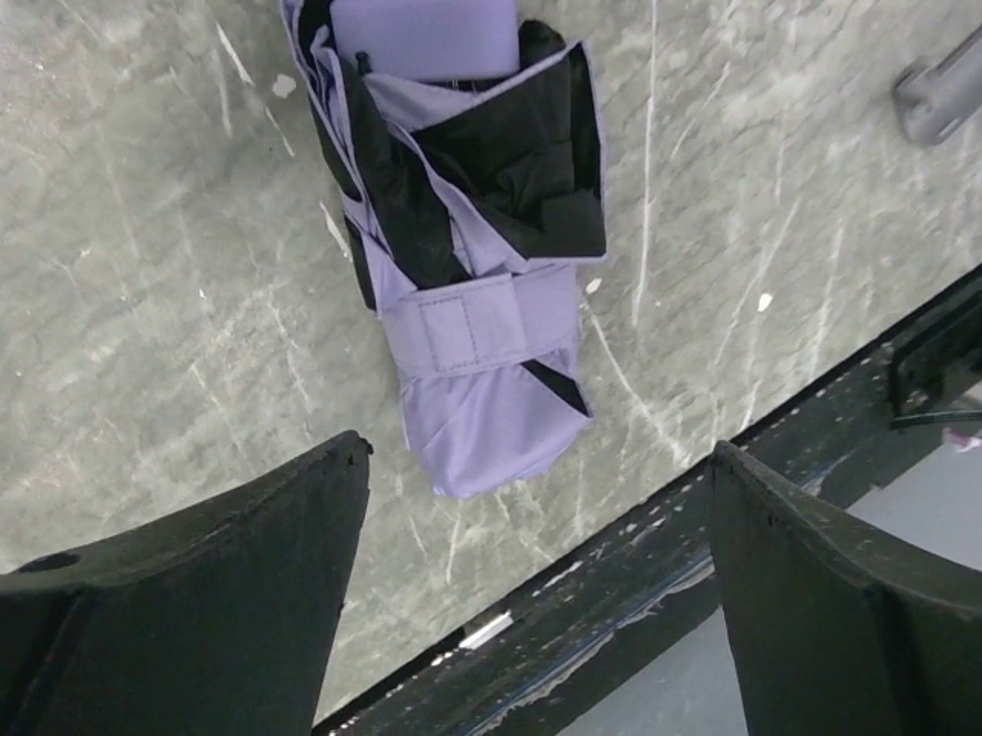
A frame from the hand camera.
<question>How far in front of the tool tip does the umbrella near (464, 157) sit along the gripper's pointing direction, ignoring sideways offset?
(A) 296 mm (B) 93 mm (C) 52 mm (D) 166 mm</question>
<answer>(B) 93 mm</answer>
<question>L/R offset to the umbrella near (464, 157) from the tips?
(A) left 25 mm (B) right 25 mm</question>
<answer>(A) left 25 mm</answer>
